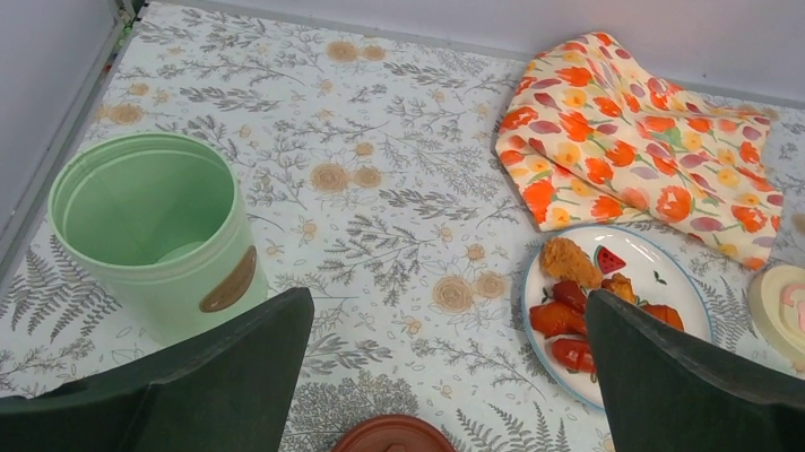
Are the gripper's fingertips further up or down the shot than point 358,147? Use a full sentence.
The gripper's fingertips are further down in the shot.
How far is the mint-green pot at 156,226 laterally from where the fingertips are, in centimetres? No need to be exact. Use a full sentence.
For the fingers to line up with the mint-green pot at 156,226, the hand should shift 24 cm left.
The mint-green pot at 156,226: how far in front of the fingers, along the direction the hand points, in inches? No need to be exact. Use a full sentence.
Along the gripper's pointing direction, the mint-green pot at 156,226 lies ahead of the fingertips by 7 in.
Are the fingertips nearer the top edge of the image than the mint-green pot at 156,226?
No.
